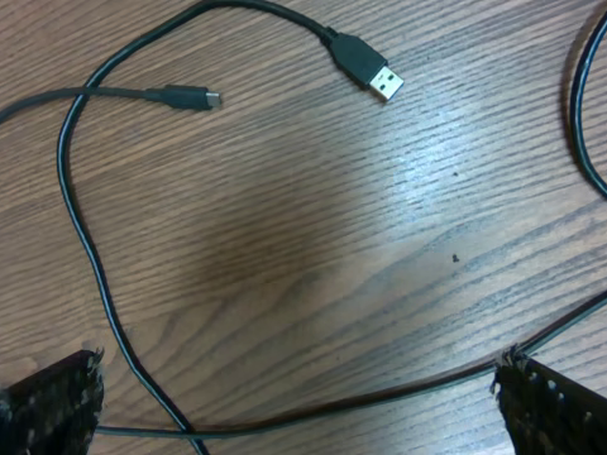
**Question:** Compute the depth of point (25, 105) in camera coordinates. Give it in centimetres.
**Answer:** Around 23.9 centimetres.

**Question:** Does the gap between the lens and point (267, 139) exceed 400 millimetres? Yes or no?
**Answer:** No.

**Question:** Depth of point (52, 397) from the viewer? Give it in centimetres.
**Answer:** Around 7.9 centimetres.

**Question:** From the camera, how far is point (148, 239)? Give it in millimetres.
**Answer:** Around 236 millimetres.

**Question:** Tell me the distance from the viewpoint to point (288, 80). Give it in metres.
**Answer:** Around 0.217 metres.

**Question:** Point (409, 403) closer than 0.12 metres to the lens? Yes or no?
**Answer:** No.

